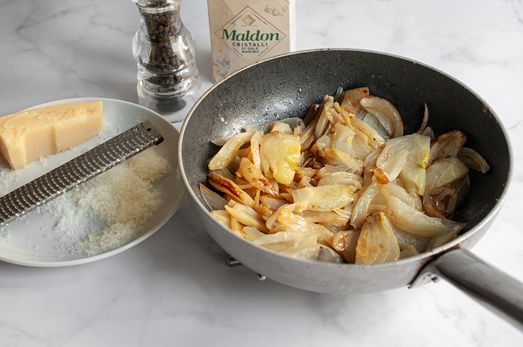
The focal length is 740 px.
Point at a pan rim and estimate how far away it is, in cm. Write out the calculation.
Location: (352, 266)
Edges: (178, 149), (505, 191)
Span in the image = √((505 − 178)² + (191 − 149)²) = 330 px
Real span ≈ 27.5 cm
Distance = focal length × real span / span in the image = 740 × 27.5 / 330 = 61.7 cm
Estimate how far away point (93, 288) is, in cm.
72.5
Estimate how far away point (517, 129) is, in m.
0.88
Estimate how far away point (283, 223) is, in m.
0.68
